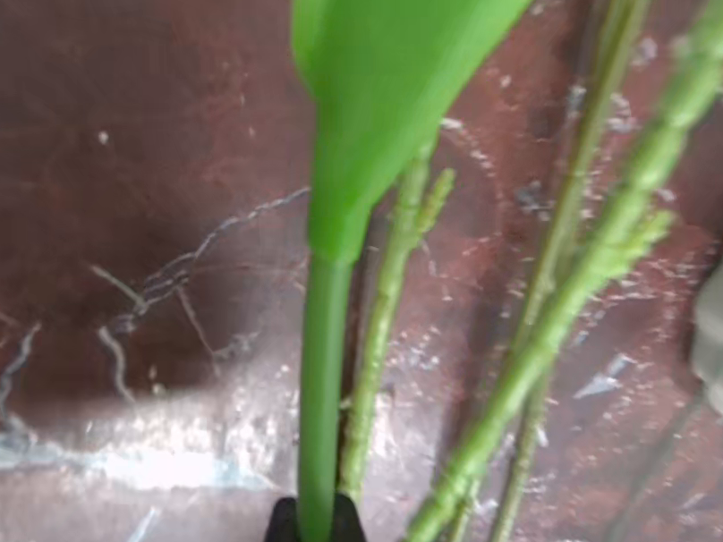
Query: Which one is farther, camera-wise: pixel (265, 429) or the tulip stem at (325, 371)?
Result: Pixel (265, 429)
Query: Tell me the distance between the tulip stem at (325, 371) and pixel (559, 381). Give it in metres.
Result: 0.093 m
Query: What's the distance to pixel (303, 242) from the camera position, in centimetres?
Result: 11.3 cm
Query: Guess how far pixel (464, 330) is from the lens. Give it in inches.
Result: 5.4 in
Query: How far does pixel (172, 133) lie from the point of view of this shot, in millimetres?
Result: 96 mm
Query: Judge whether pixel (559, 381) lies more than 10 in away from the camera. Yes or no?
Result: No
